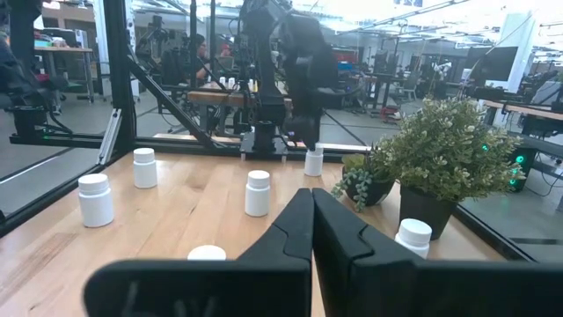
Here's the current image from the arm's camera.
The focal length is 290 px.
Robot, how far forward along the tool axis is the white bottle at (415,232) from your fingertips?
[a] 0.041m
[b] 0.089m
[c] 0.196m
c
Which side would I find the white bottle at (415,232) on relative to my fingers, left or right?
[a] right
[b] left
a
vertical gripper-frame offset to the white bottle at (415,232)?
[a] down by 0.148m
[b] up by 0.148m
a
